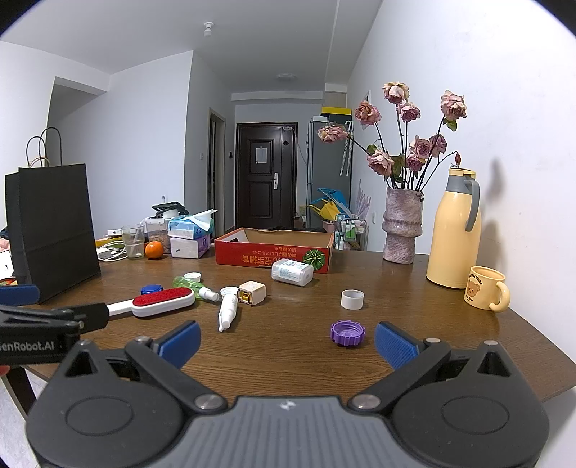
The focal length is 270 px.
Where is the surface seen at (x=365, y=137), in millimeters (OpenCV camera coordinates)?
(773, -1240, 2433)

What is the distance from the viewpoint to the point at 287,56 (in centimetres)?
279.7

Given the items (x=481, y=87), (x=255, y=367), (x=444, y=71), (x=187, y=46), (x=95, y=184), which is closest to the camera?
(x=255, y=367)

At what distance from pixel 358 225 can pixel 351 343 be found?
2.055 m

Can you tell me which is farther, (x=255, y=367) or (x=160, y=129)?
(x=160, y=129)

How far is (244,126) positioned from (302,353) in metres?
5.186

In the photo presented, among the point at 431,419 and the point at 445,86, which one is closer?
the point at 431,419

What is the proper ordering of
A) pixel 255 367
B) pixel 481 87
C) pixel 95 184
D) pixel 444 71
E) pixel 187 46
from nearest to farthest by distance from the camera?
pixel 255 367, pixel 481 87, pixel 444 71, pixel 187 46, pixel 95 184

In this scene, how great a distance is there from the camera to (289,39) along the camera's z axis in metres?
2.305

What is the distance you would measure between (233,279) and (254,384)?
0.378 metres

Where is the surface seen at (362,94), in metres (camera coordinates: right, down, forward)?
(0.794, -1.791, 2.432)

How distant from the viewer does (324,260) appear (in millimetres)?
705

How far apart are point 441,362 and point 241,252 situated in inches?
27.50

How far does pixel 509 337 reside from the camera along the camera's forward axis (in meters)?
0.373

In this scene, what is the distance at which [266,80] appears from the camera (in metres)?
3.716

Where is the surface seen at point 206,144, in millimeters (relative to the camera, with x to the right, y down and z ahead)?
(-1194, -1662, 3480)

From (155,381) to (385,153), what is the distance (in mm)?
724

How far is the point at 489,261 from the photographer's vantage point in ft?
2.150

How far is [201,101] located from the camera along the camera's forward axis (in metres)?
3.002

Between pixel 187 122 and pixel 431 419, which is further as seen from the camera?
pixel 187 122

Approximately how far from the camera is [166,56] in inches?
94.82

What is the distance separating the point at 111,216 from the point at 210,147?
6.131ft

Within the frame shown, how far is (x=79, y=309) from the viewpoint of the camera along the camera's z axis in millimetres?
128
